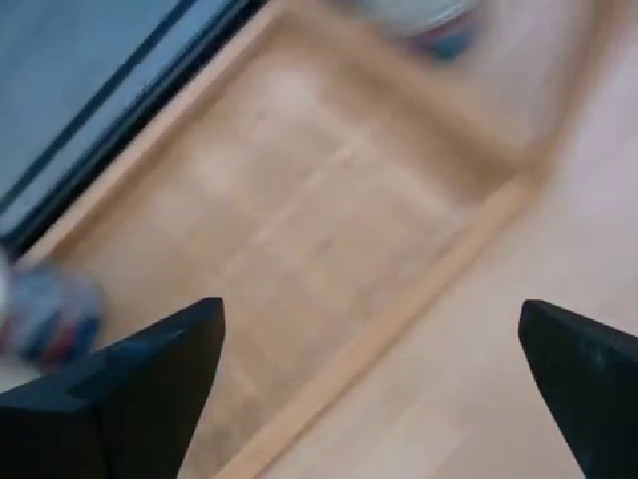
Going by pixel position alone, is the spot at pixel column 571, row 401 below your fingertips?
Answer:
yes
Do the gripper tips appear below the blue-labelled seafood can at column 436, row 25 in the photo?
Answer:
yes
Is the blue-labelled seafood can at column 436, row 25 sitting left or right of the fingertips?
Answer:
right
